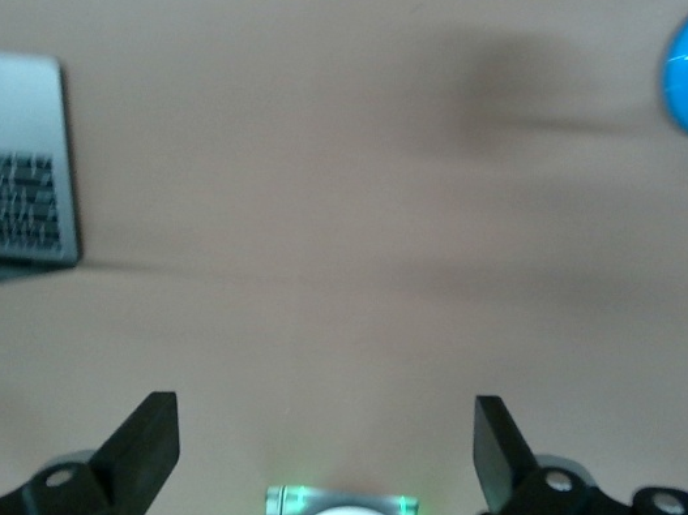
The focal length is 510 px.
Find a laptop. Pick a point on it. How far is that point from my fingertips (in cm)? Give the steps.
Where the fingertips would meet: pixel (330, 406), depth: about 16.4 cm
Laptop: pixel (8, 184), depth: about 50.0 cm
Forward = object depth - fingertip depth = 50.0 - 16.4 = 33.6 cm
Right of the fingertips: about -34.4 cm
Down from the fingertips: about -9.8 cm
Total distance = sqrt(forward^2 + right^2 + down^2) = sqrt(33.6^2 + (-34.4)^2 + (-9.8)^2) = 49.1 cm
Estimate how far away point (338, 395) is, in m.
0.590
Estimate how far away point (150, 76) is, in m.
0.475
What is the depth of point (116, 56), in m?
0.470
